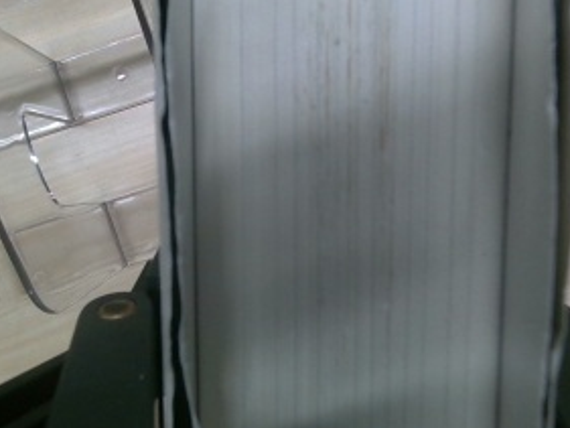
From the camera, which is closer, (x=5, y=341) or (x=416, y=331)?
(x=416, y=331)

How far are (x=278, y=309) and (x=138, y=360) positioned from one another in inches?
0.86

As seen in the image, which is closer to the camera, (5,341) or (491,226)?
(491,226)

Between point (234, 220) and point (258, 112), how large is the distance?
1.5 cm

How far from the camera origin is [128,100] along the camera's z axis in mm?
283

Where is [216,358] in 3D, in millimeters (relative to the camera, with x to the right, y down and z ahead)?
(-10, 21, 63)

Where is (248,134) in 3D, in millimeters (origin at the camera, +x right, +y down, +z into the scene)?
(-5, -11, 60)

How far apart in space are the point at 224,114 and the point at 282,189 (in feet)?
0.043

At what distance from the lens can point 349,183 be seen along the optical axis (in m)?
0.061

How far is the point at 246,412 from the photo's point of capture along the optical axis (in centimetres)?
6.4

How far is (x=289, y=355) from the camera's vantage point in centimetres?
6.3

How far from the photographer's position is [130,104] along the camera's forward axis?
283 millimetres

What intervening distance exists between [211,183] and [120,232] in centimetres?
25.2

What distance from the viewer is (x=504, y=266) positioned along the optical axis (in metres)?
0.062

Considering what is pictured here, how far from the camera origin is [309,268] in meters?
0.062

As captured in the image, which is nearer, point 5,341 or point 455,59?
point 455,59

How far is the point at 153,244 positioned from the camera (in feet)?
0.965

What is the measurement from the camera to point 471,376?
0.209 ft

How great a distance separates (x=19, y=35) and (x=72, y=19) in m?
0.035

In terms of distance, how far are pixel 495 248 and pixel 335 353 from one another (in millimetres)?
27

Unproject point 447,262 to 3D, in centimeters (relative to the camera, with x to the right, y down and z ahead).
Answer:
(2.2, 0.7, 6.2)
